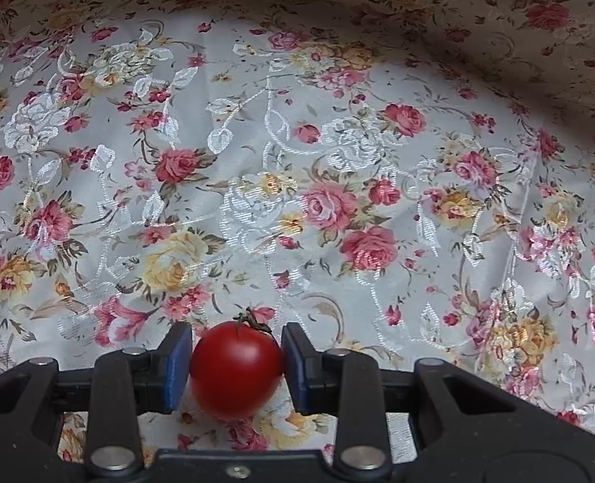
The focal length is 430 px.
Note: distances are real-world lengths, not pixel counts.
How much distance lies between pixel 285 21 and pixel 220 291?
185mm

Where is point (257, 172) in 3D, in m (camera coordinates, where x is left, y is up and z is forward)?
(0.020, 0.035, 0.214)

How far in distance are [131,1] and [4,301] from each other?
0.222m

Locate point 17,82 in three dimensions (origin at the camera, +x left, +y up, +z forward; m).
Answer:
(0.180, 0.105, 0.220)

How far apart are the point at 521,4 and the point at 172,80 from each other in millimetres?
227

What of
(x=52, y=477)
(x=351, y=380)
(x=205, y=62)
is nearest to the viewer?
(x=52, y=477)

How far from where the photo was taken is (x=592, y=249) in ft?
0.775

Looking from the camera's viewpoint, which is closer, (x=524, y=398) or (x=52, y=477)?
(x=52, y=477)

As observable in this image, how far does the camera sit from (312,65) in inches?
9.68

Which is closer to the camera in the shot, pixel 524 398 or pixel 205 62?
pixel 524 398

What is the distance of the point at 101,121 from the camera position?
0.700 feet

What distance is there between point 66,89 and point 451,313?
255 mm

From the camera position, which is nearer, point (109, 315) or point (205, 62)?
point (109, 315)

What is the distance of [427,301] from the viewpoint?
0.206m

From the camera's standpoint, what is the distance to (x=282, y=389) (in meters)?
0.182

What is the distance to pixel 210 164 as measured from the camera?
0.688 ft

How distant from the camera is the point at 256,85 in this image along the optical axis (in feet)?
0.772

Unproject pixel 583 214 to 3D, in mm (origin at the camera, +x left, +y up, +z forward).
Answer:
(-198, 17, 243)

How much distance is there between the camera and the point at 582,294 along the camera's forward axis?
0.224m

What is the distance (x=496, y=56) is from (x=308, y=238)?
0.650 feet

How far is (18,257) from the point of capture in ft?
0.580

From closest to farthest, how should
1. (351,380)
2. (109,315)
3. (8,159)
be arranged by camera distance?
(351,380) < (109,315) < (8,159)

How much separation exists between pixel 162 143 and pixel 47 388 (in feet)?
0.534
